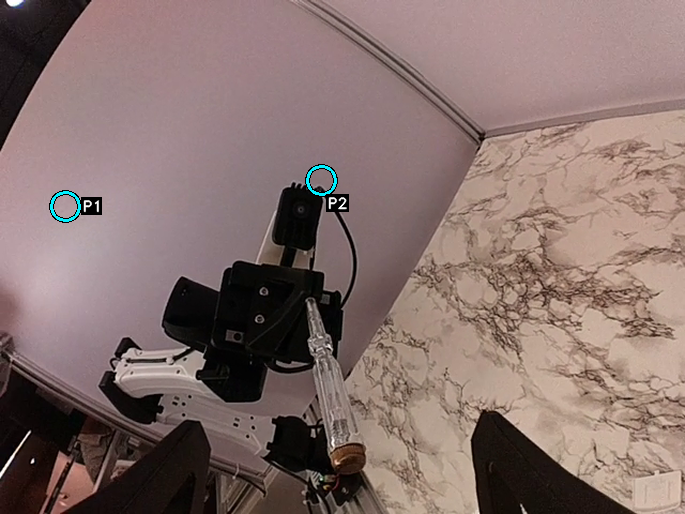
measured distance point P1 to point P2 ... 55 cm
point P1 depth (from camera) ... 61 cm
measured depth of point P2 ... 76 cm
